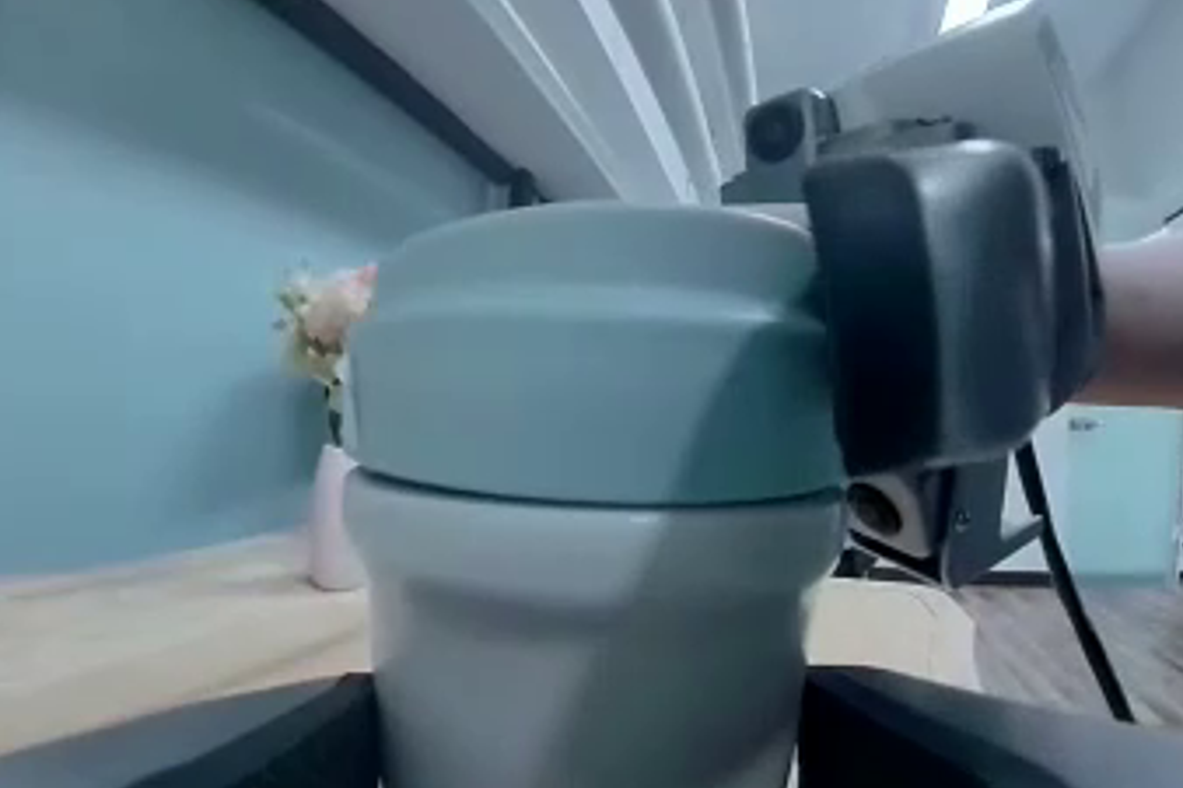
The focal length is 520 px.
What width must the gripper clear to close on the lid at <554, 351>? Measure in millimeters. Number only.
27
Give me the depth of the lid at <554, 351>. Measure in millimeters. Number only.
44
